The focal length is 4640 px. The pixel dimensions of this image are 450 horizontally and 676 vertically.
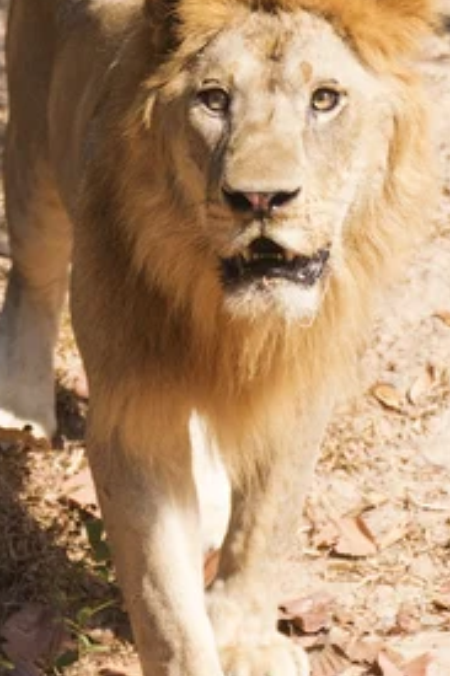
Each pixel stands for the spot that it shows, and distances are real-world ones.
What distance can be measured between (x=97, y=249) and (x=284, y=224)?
3.80ft

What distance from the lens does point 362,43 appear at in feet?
28.6

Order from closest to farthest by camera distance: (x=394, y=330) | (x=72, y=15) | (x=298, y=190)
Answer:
(x=298, y=190) < (x=72, y=15) < (x=394, y=330)

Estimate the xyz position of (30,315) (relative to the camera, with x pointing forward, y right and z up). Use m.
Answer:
(12.13, -0.51, 0.06)

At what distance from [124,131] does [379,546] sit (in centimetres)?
296

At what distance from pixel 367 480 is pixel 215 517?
105 cm

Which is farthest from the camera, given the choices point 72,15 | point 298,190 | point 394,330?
point 394,330

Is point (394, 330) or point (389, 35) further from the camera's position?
point (394, 330)

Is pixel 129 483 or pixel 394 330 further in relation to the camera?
pixel 394 330

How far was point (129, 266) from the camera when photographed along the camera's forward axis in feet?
29.9

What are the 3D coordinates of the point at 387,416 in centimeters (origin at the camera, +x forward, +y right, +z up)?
(1252, 44, -21)

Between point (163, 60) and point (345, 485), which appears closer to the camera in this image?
point (163, 60)

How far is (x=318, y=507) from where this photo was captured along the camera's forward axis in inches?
472

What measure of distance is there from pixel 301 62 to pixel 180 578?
1226 millimetres

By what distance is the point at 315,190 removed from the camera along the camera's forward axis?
841cm

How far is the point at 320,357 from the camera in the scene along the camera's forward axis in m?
9.27

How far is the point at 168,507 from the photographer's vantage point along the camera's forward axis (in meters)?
9.28

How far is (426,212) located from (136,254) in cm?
63

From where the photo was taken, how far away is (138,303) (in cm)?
914

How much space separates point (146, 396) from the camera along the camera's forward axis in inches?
362

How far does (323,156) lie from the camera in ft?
27.9

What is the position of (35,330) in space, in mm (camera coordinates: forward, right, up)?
(12089, -494, 19)

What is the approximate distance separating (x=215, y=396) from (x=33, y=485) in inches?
105
